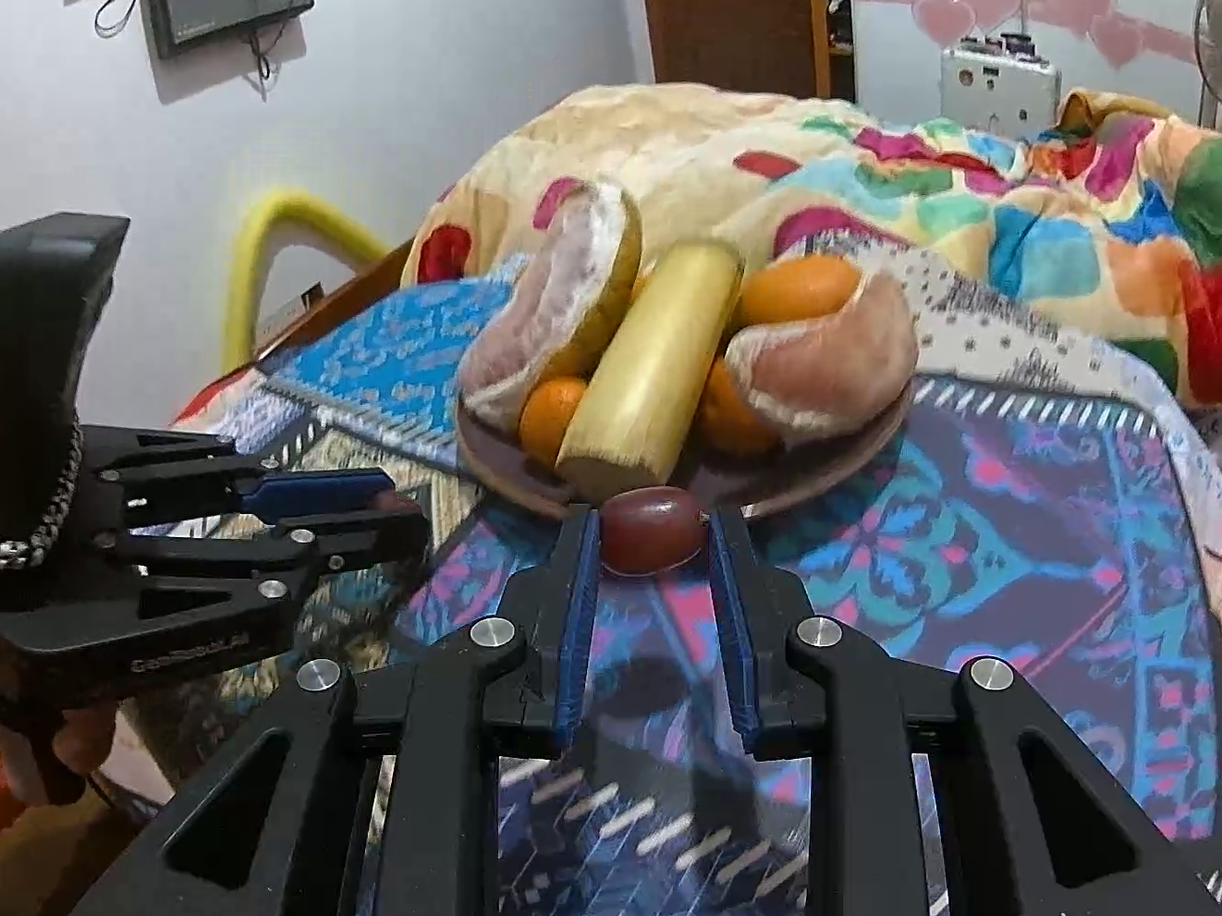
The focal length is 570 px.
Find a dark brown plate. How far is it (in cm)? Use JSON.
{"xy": [522, 484], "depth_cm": 19.5}
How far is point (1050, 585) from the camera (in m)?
0.143
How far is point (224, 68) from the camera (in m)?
0.849
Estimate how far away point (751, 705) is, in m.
0.068
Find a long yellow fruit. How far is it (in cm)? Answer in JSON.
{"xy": [629, 426], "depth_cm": 16.6}
